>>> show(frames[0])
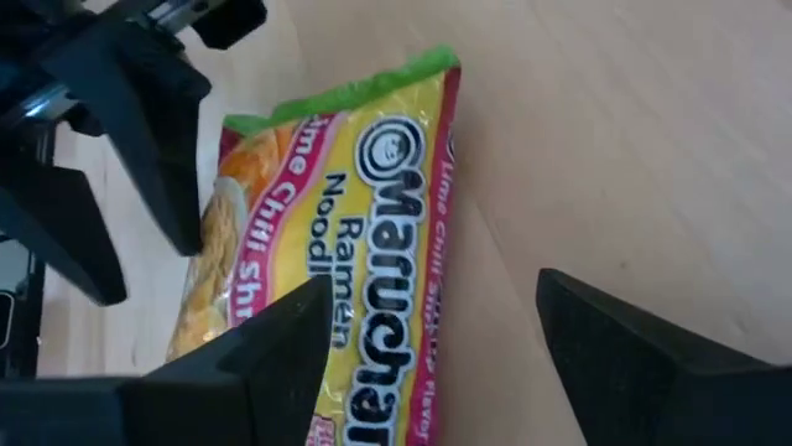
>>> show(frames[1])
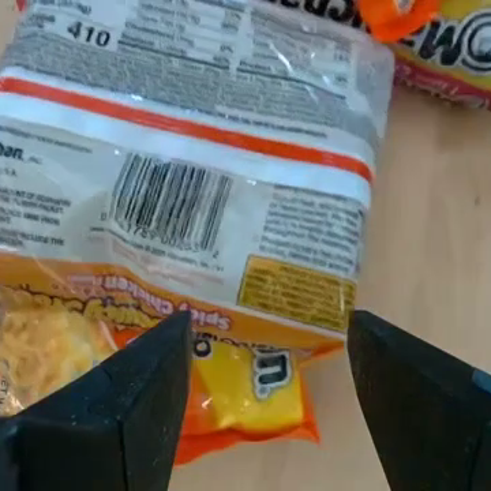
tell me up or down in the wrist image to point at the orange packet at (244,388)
Down.
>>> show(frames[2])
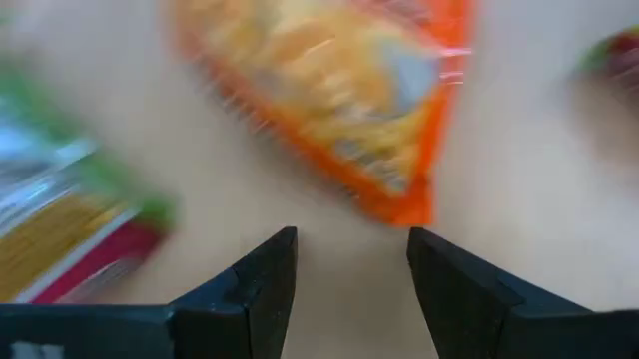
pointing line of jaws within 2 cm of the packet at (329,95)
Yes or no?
No.
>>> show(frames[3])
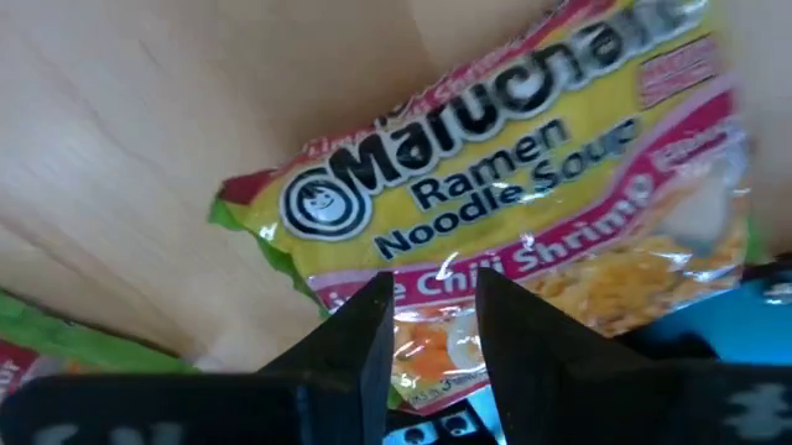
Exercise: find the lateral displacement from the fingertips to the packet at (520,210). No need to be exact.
2 cm to the right.
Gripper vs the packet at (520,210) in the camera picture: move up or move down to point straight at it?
Up.
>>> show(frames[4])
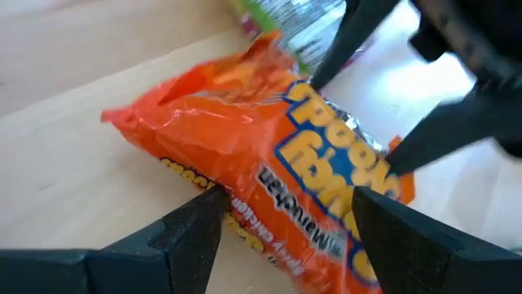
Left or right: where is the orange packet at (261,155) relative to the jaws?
Left.
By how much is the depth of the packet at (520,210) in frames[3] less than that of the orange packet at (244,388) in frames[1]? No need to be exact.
7 cm.
